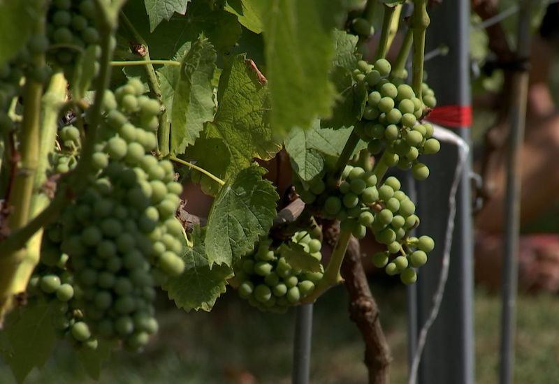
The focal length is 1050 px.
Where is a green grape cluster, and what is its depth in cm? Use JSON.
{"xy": [124, 222], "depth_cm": 63.3}
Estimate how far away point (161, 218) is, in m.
0.66
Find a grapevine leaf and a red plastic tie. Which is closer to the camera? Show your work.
Grapevine leaf: at (236, 125), depth ≈ 84.2 cm
Red plastic tie: at (451, 116), depth ≈ 106.4 cm
Comparison: 84.2 < 106.4
Closer to the camera: grapevine leaf
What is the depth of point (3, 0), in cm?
59.8
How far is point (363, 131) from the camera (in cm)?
80.9
